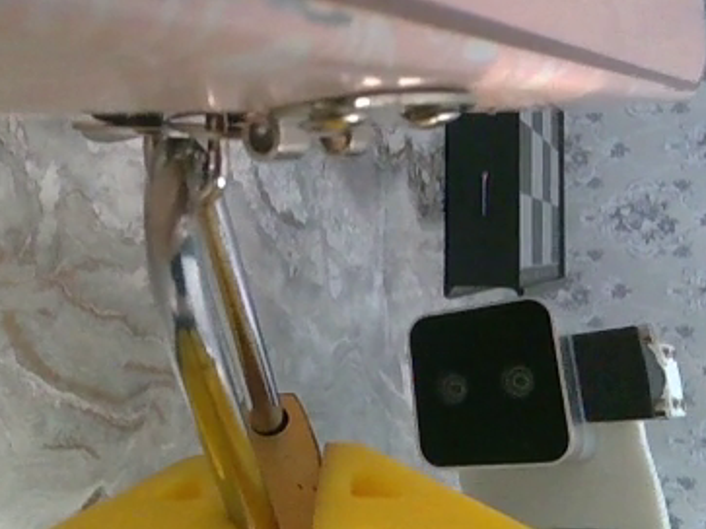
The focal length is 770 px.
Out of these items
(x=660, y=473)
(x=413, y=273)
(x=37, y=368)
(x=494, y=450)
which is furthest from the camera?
(x=660, y=473)

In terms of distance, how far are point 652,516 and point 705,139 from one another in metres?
0.508

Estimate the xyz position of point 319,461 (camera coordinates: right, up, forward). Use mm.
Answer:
(-4, -22, 89)

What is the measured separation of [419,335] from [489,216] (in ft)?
0.720

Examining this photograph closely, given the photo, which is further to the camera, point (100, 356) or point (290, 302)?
point (290, 302)

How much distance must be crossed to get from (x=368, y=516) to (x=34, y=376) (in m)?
0.097

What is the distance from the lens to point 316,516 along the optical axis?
2.87 inches

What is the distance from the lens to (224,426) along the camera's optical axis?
0.208 feet

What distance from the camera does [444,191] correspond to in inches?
16.96

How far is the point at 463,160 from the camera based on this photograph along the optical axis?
429mm

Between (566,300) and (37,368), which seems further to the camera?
(566,300)

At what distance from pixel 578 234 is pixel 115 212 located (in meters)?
0.548

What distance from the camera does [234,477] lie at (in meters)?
0.069

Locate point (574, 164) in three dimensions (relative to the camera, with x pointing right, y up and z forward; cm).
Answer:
(18.5, 8.6, 66.4)

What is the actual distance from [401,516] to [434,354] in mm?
140

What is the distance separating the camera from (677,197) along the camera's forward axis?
63.7 centimetres

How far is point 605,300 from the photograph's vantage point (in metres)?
0.654

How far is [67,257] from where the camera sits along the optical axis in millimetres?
154

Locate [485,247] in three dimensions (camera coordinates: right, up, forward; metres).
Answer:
(0.071, 0.010, 0.426)

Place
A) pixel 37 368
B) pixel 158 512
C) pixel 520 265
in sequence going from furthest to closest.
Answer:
pixel 520 265 > pixel 37 368 > pixel 158 512

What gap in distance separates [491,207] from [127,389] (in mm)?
285

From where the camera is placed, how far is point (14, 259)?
0.141 metres

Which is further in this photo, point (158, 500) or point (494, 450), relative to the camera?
point (494, 450)
